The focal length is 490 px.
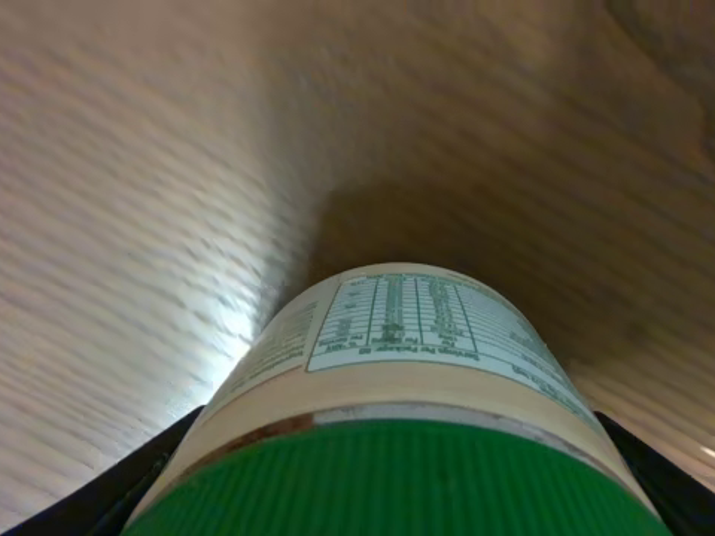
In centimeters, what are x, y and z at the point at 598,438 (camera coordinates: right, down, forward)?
(3.2, 2.3, 6.1)

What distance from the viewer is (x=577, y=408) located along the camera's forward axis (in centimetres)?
6.6

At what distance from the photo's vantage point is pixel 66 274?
115mm

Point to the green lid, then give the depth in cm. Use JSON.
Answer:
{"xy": [404, 484], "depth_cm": 4.6}

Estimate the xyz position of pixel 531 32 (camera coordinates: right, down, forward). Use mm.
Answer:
(34, -46, 90)

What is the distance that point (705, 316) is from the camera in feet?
0.326

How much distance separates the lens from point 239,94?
0.329 feet

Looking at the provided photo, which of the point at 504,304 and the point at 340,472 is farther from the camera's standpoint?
the point at 504,304

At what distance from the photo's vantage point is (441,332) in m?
0.070

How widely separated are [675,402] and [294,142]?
4.09 inches

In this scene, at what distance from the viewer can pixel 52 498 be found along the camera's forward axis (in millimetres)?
130

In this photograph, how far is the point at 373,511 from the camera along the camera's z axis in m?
0.044

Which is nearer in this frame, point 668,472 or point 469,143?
point 668,472

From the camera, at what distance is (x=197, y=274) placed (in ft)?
0.364

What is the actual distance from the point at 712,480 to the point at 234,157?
0.442ft

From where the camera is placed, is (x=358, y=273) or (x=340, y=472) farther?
(x=358, y=273)

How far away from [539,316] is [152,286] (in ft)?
0.284

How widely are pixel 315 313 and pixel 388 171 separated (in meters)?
0.035

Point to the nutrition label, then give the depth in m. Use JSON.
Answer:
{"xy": [402, 316], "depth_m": 0.076}

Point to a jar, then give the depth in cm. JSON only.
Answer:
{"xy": [404, 350], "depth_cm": 6.5}
